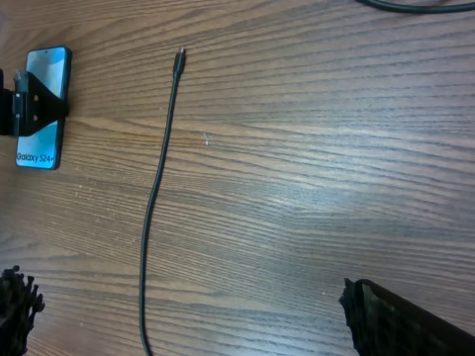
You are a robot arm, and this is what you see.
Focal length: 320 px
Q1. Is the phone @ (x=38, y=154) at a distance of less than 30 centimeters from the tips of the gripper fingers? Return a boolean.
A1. False

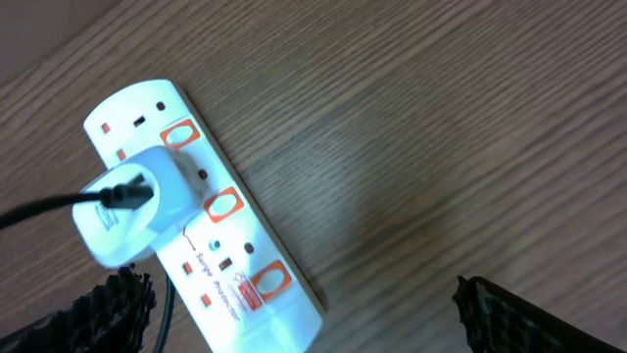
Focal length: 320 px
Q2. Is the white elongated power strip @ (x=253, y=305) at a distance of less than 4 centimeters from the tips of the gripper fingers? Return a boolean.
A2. False

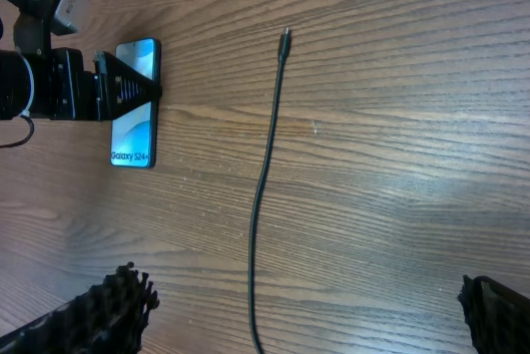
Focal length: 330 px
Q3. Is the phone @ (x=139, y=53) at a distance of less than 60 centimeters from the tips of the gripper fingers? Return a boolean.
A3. True

